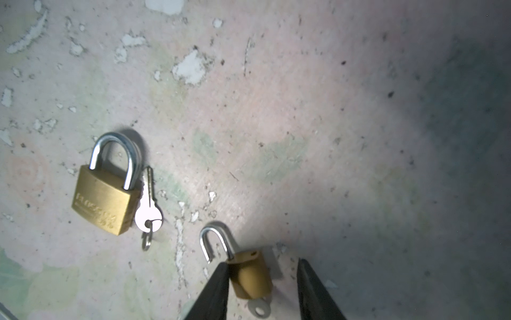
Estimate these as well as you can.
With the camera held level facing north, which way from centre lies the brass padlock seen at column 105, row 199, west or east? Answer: west
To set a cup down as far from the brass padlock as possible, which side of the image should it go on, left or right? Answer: right
